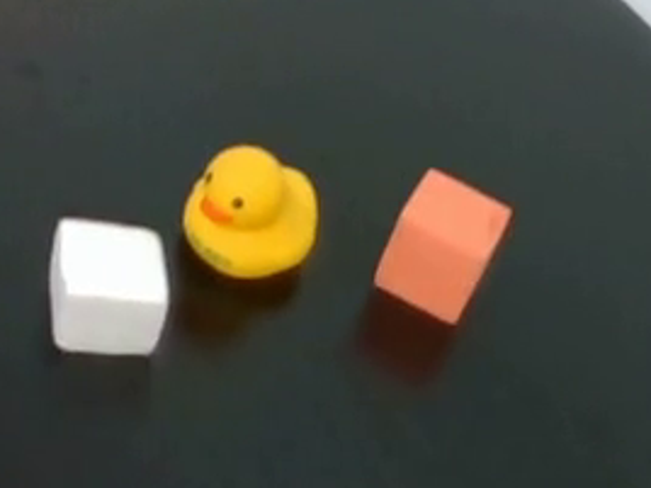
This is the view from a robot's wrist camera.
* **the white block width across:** 34 mm
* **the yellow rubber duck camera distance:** 495 mm
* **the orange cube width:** 34 mm
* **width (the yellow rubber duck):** 44 mm
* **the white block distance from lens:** 452 mm
